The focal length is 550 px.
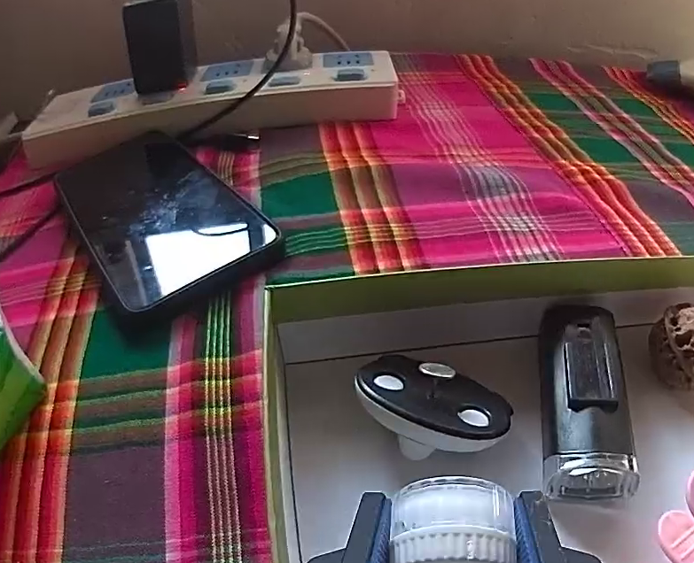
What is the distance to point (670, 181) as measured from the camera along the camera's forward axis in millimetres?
288

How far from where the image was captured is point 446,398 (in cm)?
14.9

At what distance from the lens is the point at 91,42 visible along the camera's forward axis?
41.9cm

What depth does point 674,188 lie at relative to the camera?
281 mm

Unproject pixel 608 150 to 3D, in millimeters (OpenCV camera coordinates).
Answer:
(162, -89, 315)

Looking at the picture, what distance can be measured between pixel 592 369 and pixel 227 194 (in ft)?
0.594

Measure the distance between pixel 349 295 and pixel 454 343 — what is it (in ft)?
0.144

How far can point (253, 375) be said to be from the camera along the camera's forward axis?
0.183 m

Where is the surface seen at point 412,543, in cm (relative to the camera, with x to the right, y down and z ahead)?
(1.2, 5.0, 9.6)

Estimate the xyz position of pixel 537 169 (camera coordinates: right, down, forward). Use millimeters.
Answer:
(103, -65, 287)

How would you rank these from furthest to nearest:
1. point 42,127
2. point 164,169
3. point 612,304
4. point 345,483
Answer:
point 42,127, point 164,169, point 612,304, point 345,483

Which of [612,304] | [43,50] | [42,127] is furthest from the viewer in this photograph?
[43,50]

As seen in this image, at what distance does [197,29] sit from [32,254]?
0.910ft

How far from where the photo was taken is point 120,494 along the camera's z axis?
0.152 meters

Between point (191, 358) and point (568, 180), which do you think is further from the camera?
point (568, 180)

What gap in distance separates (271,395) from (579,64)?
445 millimetres

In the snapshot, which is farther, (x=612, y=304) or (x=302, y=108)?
(x=302, y=108)

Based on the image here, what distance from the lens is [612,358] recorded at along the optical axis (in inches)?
6.07

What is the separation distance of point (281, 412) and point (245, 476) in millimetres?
24

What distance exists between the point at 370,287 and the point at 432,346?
35 mm

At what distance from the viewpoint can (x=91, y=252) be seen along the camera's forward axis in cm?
22.9

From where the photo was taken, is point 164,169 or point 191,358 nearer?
point 191,358

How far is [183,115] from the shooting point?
0.322 metres
